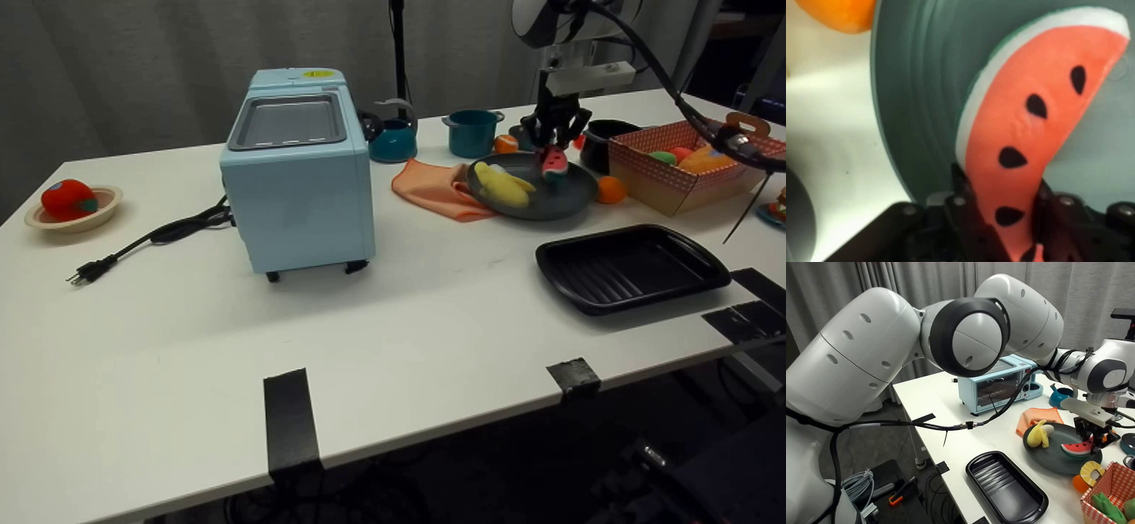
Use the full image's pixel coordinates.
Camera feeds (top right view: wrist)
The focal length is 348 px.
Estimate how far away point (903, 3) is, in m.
0.168
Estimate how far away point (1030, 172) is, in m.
0.145
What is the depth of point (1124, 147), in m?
0.200
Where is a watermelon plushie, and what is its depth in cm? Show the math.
Position in the image: (1028, 108)
Edges: (970, 94), (1067, 137)
Apparent size = √((1067 − 970)² + (137 − 94)²) = 106 px
Physical size ≈ 4.3 cm
Depth = focal length × physical size ÷ apparent size = 348 × 4.3 ÷ 106 = 14.1 cm
